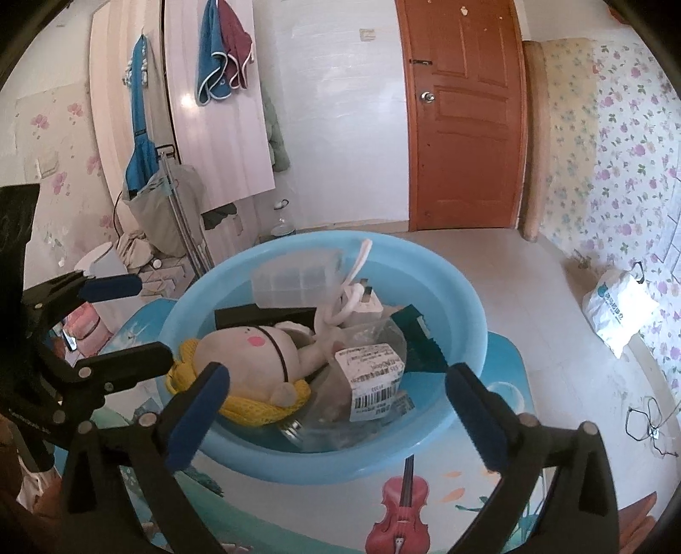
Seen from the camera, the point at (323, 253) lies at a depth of 21.2 centimetres.
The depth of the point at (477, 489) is 13.4 centimetres.
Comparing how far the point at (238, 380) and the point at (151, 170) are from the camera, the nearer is the point at (238, 380).
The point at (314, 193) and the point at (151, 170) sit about 101.4 centimetres from each other.
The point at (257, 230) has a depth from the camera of 155.0 centimetres.
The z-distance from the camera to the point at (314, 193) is 151.3 centimetres.
